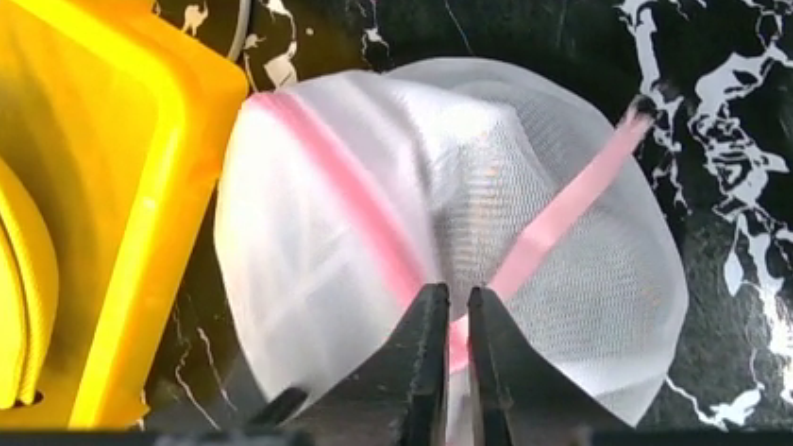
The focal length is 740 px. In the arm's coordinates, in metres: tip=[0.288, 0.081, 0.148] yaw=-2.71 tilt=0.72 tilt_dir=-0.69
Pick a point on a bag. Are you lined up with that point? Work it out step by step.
Bag: pixel (467, 172)
Where the gripper would land, going straight down: (523, 242)
Offset right in the image ≈ -0.018 m
Offset up in the image ≈ 0.017 m
Image right, in the arm's axes = (cos(yaw), sin(yaw)) = (cos(-2.71), sin(-2.71)) = (-0.908, -0.418)
Image up, in the arm's axes = (-sin(yaw), cos(yaw)) = (0.418, -0.908)
Move = offset right * image right + offset up * image up = -0.018 * (-0.908, -0.418) + 0.017 * (0.418, -0.908) = (0.023, -0.008) m
Target = tip + move = (0.288, 0.081) + (0.023, -0.008) = (0.311, 0.073) m
Length of the move = sqrt(0.023^2 + (-0.008)^2) = 0.024 m
Lined up (within 0.02 m)? 0.024 >= 0.02, so no
